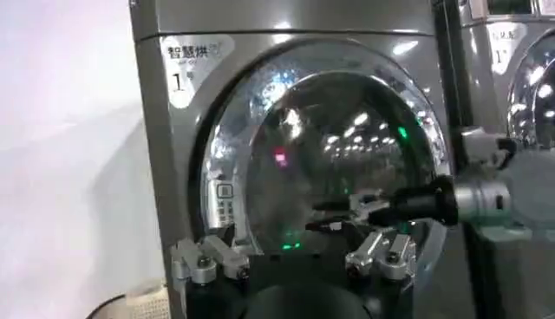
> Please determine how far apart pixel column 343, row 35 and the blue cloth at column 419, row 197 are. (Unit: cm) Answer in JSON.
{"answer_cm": null}
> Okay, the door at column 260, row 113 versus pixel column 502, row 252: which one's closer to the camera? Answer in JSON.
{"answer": "door at column 260, row 113"}
